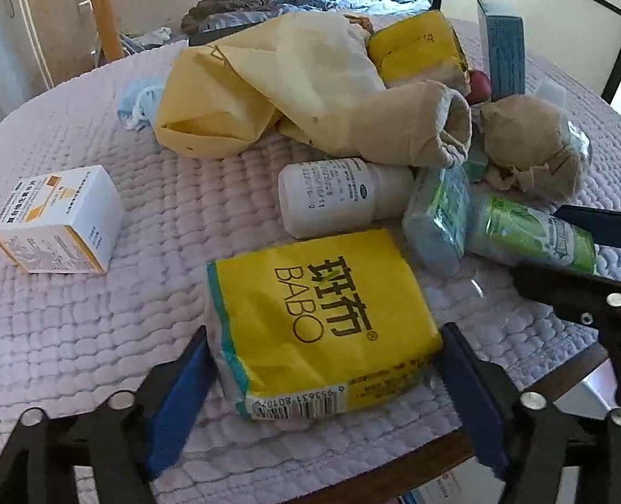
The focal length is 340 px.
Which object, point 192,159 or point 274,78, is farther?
point 192,159

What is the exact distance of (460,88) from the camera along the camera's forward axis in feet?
0.49

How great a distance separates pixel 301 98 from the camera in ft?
0.45

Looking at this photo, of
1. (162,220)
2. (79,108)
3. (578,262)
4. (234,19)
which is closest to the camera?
(578,262)

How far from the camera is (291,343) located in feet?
0.32

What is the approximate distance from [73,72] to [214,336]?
2.78 meters

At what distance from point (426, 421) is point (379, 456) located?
2.1 cm

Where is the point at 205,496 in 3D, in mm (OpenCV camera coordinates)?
(-36, 81, 89)

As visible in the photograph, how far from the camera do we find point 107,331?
0.12 m

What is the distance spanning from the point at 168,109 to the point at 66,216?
66 mm

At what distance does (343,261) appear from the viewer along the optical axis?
0.374 feet

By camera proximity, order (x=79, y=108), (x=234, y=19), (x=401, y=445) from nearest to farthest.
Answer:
(x=401, y=445) → (x=79, y=108) → (x=234, y=19)

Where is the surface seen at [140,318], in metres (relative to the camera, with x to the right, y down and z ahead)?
(-0.071, 0.028, 0.129)

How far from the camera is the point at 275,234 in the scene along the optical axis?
152 millimetres

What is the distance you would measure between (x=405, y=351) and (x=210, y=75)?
0.13 meters

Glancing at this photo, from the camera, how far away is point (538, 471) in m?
0.05

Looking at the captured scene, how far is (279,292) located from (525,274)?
105 mm

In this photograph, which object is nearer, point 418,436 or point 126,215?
point 418,436

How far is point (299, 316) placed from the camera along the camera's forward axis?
102 mm

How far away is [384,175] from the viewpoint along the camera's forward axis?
0.454 feet

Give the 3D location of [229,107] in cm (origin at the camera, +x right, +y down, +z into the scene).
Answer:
(-3.4, -5.9, 13.1)

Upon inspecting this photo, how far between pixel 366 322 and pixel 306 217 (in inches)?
1.97

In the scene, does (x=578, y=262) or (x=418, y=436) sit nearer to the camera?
(x=418, y=436)
